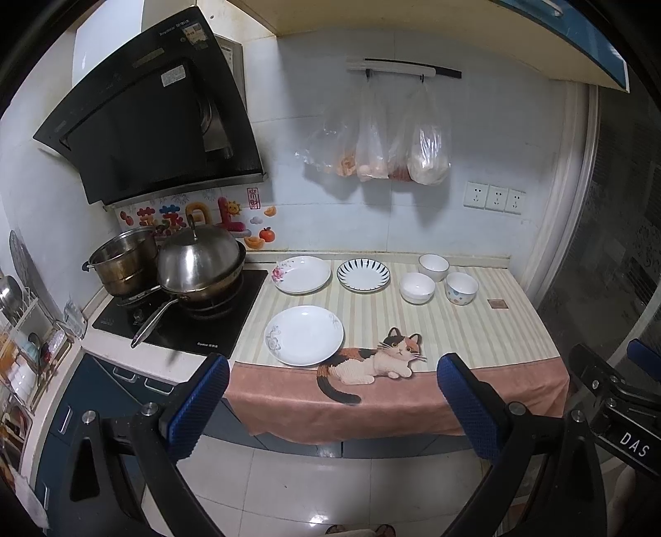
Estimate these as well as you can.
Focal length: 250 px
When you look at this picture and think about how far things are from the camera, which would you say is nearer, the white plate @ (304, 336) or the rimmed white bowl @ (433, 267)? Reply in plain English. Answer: Of the two, the white plate @ (304, 336) and the rimmed white bowl @ (433, 267), the one nearest the camera is the white plate.
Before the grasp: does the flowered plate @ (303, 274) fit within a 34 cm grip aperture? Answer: yes
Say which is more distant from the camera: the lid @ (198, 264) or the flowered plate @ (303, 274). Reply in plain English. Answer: Seen from the camera, of the lid @ (198, 264) and the flowered plate @ (303, 274) the further one is the flowered plate.
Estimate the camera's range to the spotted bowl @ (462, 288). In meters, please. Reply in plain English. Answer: Relative to the camera, the spotted bowl @ (462, 288) sits at a depth of 0.736 m.
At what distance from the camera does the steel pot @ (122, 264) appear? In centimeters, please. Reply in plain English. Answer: The steel pot @ (122, 264) appears at a camera distance of 62.8 cm.
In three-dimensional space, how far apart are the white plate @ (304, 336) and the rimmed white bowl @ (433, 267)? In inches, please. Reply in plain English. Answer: Measured point to point, the white plate @ (304, 336) and the rimmed white bowl @ (433, 267) are 18.7 in apart.
